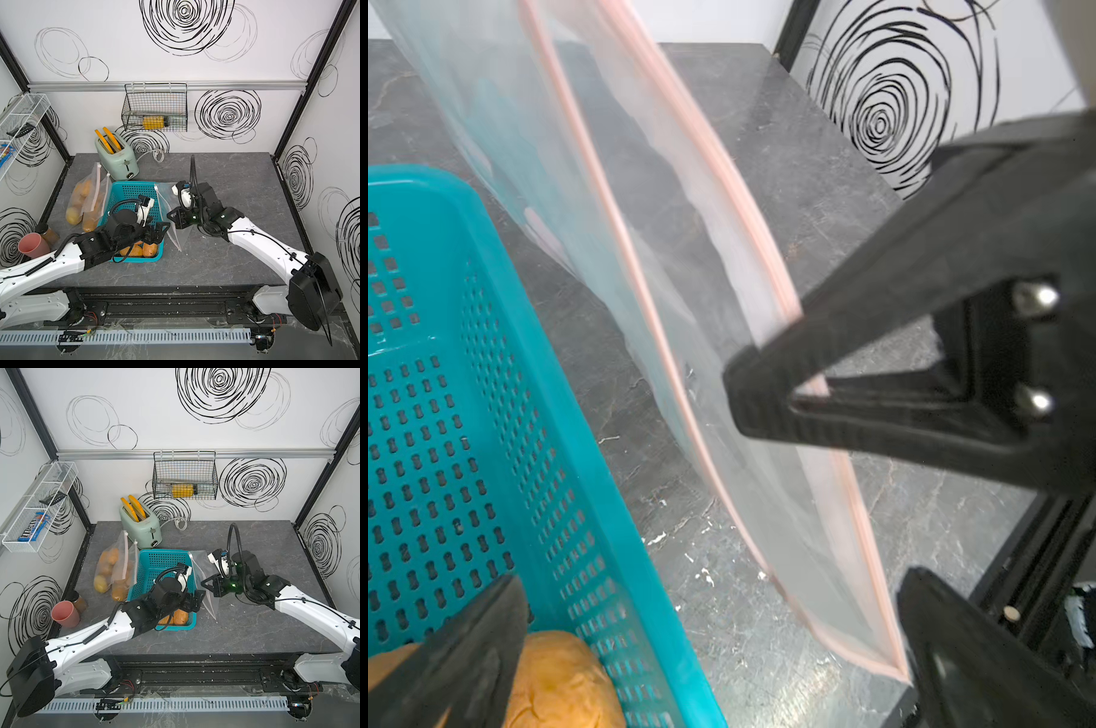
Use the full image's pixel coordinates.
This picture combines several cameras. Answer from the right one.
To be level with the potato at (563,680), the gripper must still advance 0.039 meters.
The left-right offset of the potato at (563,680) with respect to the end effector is 0.063 meters left.
